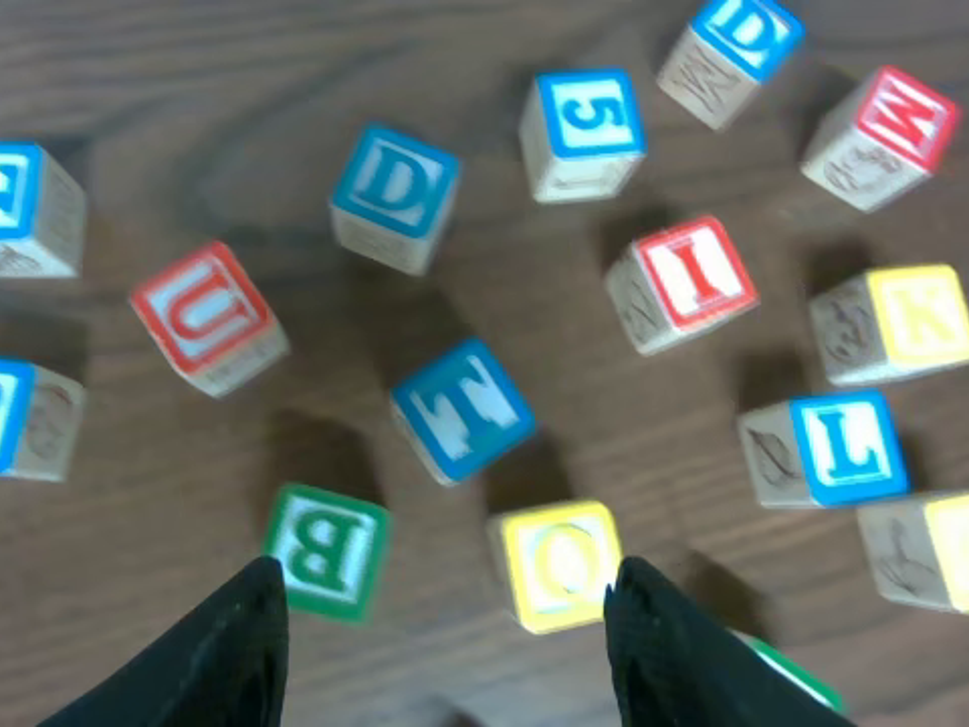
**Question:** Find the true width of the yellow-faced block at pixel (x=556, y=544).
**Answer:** Probably around 3.1cm.

